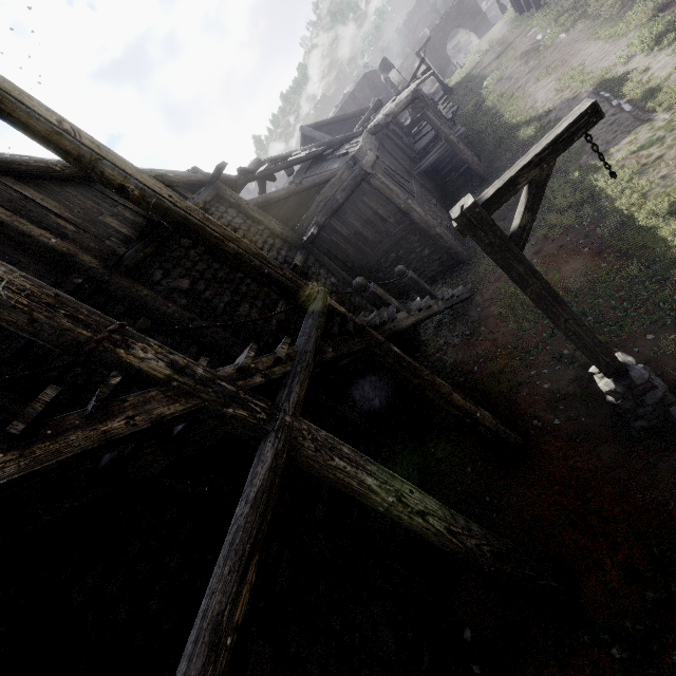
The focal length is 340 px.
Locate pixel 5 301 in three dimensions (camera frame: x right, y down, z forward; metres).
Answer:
(-2.47, -0.27, 2.51)

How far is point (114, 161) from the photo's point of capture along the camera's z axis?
13.3 feet

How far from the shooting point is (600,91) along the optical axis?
39.0ft

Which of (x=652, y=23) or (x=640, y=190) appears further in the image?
(x=652, y=23)

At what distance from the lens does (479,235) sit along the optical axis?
3828mm

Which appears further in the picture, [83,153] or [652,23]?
[652,23]

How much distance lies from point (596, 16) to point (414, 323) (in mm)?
20131

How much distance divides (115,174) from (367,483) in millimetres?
4625

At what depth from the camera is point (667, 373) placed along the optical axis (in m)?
5.59

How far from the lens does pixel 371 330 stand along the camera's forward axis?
18.1 feet

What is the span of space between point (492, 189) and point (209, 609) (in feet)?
14.6

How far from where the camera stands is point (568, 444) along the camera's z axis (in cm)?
614

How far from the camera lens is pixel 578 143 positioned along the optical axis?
36.0ft

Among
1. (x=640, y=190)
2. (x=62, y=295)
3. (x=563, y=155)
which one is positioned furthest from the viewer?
(x=563, y=155)

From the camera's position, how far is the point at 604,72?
12195 mm

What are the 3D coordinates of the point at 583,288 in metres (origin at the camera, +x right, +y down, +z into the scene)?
(5.72, -1.14, 7.87)

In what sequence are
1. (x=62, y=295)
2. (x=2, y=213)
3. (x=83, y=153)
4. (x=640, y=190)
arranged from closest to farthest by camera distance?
(x=62, y=295) < (x=83, y=153) < (x=2, y=213) < (x=640, y=190)

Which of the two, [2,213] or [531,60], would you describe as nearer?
[2,213]

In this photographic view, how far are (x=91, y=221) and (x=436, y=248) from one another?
34.0 feet

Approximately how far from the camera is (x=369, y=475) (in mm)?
3668

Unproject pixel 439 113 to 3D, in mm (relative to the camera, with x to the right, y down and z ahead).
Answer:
(5390, -11870, 17875)

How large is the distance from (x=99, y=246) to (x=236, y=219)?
3695 millimetres

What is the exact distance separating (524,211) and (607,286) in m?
5.40
